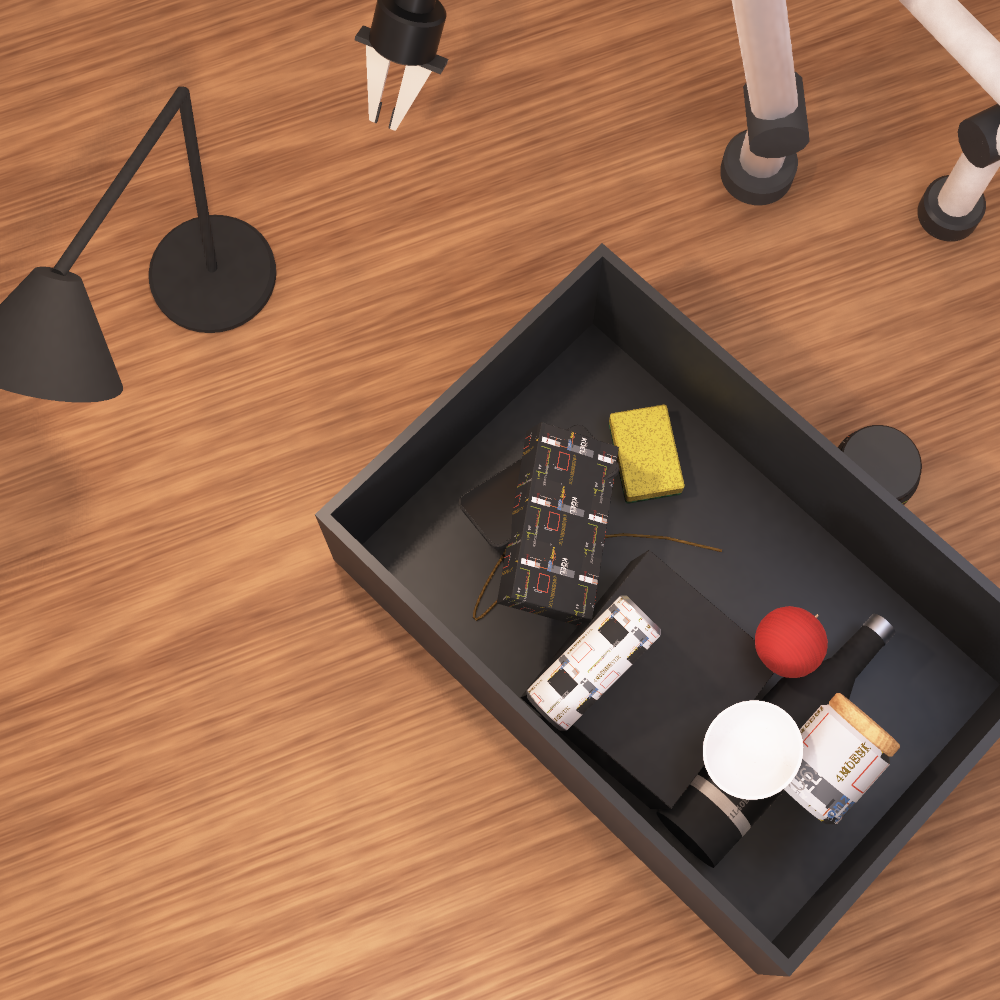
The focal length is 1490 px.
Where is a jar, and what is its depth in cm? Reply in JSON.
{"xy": [839, 759], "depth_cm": 136.5}
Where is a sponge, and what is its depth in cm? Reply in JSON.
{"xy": [646, 454], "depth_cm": 158.5}
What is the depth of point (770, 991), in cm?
145.5
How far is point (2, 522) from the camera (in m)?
1.594
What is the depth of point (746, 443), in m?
1.577
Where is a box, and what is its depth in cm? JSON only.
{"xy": [558, 525], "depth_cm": 145.5}
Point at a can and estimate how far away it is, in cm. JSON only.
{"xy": [593, 663], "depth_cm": 137.7}
